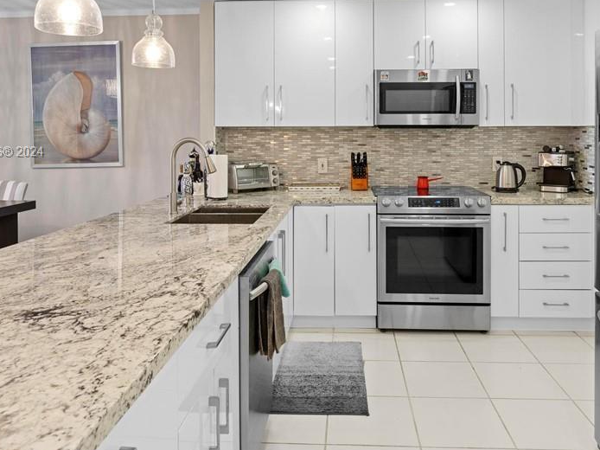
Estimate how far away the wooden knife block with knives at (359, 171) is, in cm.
397.5
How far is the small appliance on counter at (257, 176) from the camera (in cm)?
385.9
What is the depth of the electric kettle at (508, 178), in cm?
377.0
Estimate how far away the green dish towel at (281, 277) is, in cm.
210.4
